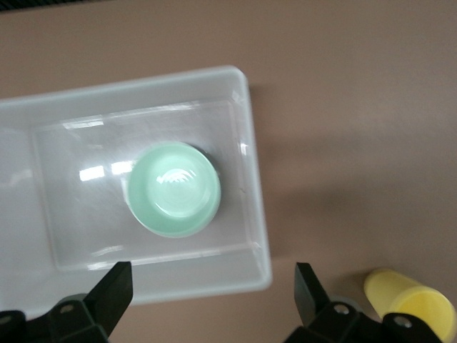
Which way is the bowl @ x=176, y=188 from the gripper, left or right?
left
Which way is the yellow cup from the gripper, left or right?
right
In the camera's picture, would you move the gripper up or down to point at the bowl?
up
